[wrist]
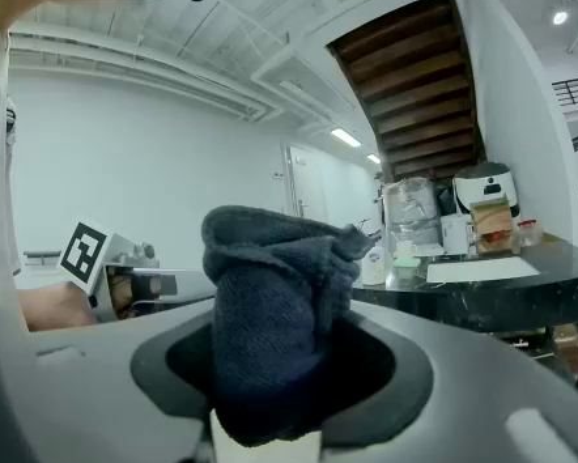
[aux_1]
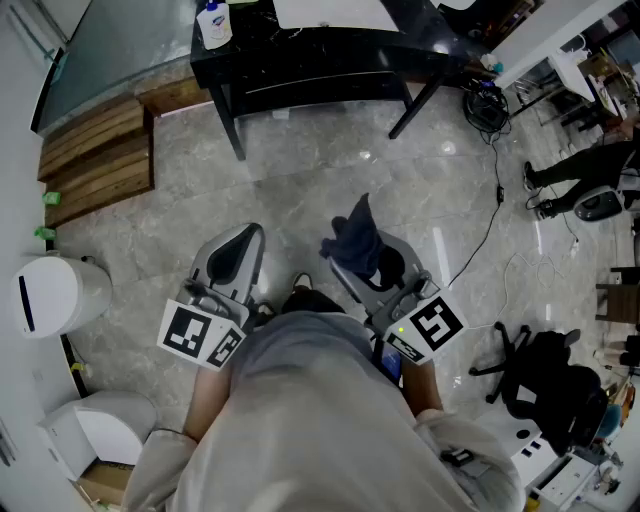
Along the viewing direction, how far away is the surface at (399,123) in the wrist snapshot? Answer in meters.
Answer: 1.97
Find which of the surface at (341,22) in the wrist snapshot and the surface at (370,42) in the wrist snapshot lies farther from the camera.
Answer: surface at (370,42) in the wrist snapshot
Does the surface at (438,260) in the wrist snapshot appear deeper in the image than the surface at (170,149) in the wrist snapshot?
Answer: no
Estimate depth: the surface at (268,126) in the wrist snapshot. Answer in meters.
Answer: 2.68
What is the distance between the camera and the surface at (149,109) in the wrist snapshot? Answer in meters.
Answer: 1.47
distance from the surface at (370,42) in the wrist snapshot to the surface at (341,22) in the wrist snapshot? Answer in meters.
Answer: 0.44
